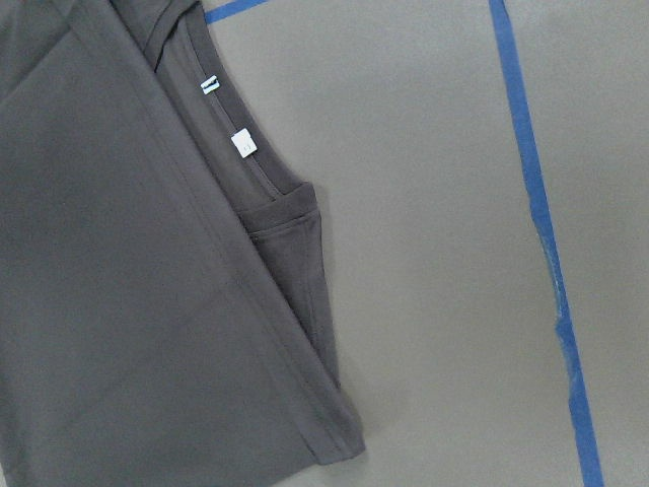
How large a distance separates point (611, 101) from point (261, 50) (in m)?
0.23

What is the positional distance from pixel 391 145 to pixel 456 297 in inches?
4.07

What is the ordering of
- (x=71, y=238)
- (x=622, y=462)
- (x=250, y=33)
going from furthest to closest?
(x=71, y=238) > (x=250, y=33) > (x=622, y=462)

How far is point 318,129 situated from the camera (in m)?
0.32

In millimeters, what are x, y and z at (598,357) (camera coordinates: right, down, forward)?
(151, 64, 258)

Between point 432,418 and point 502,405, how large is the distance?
4.2cm

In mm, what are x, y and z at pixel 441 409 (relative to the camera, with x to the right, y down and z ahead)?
(70, 101, 284)

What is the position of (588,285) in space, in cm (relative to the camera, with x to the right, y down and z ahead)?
(14.6, 2.4, 26.1)

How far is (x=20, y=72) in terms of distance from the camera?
1.327 feet

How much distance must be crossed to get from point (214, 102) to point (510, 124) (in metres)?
0.20

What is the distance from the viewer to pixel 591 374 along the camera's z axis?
0.850ft

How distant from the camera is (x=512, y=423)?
0.27 metres

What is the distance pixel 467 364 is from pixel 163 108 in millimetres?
279

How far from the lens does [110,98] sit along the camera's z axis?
0.37 metres

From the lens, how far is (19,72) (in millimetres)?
405

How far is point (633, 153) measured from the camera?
0.26 meters

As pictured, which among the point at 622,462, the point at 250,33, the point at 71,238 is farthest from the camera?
the point at 71,238

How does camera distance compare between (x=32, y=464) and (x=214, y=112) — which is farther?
(x=32, y=464)

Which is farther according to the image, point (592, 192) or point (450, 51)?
point (450, 51)

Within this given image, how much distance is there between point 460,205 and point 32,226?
1.134 ft

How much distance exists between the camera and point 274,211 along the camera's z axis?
0.32 m

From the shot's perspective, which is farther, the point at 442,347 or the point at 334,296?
the point at 334,296

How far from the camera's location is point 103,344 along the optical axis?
36.5 centimetres
